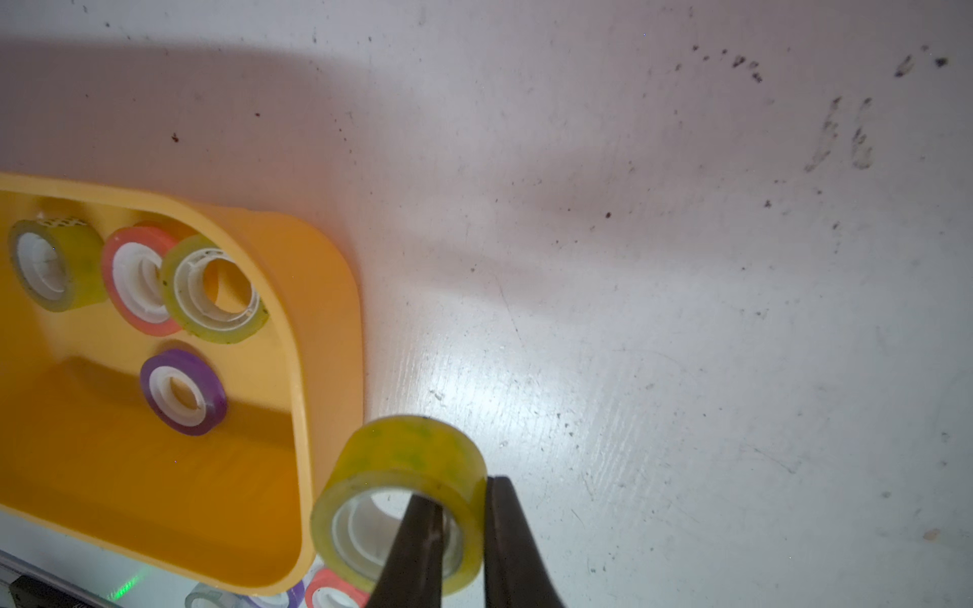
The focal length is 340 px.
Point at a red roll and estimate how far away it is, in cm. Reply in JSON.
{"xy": [137, 248], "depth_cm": 17.3}
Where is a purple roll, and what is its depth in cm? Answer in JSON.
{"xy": [174, 364], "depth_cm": 20.1}
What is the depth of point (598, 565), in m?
0.190
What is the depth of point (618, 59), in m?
0.123
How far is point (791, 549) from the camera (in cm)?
16.4
